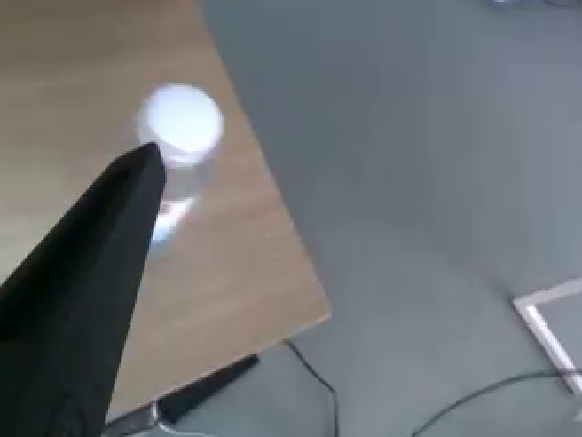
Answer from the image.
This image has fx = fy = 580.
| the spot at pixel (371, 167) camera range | 155.3 centimetres |
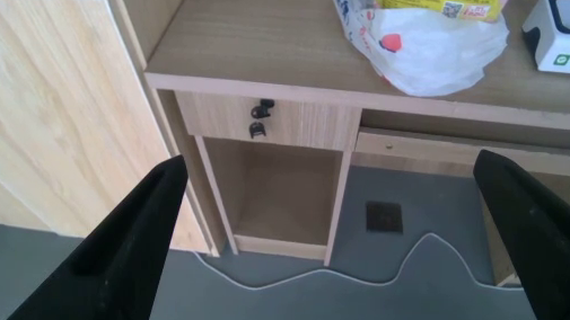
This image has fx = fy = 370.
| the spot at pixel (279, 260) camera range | 107.1 centimetres |
